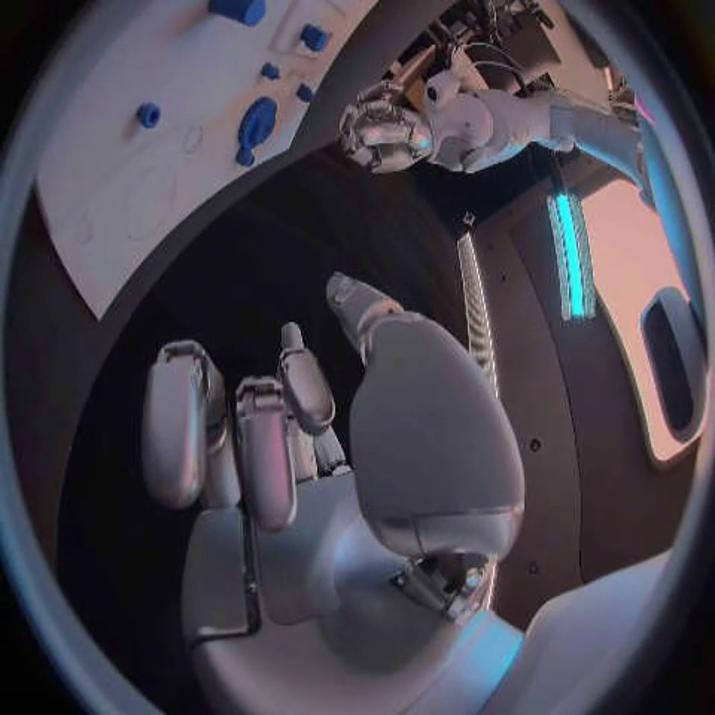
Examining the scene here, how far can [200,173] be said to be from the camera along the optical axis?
0.494 feet

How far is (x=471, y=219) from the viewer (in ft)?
8.314

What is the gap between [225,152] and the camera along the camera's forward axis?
165 mm

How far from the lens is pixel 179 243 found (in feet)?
0.672
